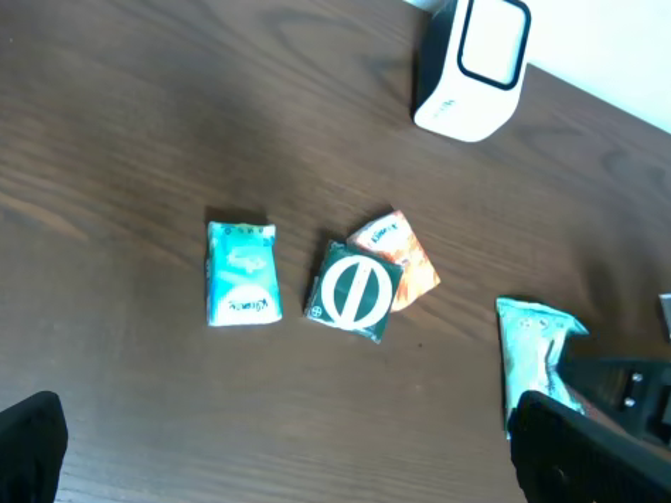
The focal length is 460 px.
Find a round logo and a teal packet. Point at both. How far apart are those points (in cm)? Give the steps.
Round logo: at (351, 289), depth ≈ 35.8 cm
Teal packet: at (241, 274), depth ≈ 33.1 cm
Difference in the image plane ≈ 8.4 cm
Depth difference = 35.8 − 33.1 = 2.7 cm
Distance = √(difference in the image plane² + depth difference²) = √(8.4² + 2.7²) = 8.8 cm
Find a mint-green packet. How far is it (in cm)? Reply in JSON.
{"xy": [528, 356], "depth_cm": 42.2}
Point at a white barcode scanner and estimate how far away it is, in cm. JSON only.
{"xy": [474, 65], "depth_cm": 41.6}
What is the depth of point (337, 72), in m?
0.444
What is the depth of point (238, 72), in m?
0.406
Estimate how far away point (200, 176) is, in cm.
37.3
